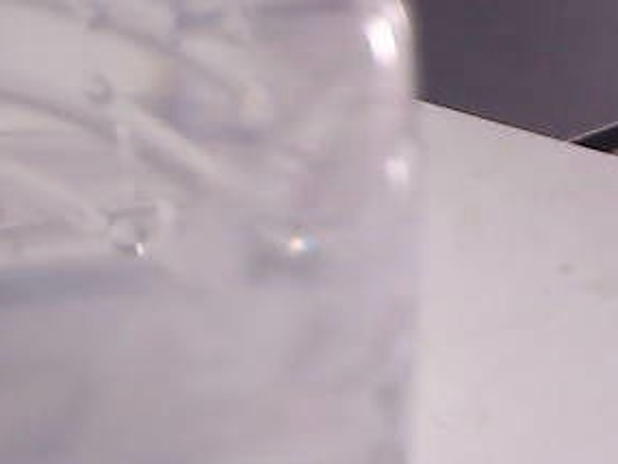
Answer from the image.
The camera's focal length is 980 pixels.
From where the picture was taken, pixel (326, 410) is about 28.1 centimetres away.
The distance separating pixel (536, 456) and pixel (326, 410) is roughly 6.0 centimetres.
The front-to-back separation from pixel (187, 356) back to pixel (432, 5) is 134.7 centimetres.
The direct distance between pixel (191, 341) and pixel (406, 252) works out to 8.2 centimetres.
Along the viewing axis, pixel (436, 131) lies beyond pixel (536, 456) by 16.5 centimetres.
